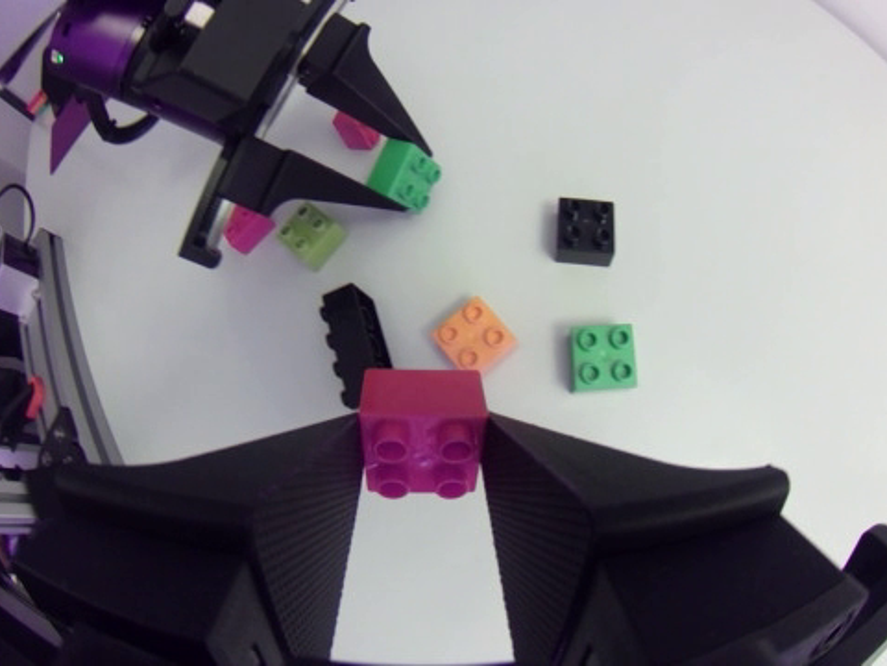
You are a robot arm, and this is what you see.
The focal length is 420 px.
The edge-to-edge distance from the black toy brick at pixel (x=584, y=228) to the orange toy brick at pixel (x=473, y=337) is 48 mm.
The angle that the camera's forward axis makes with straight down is 18°.
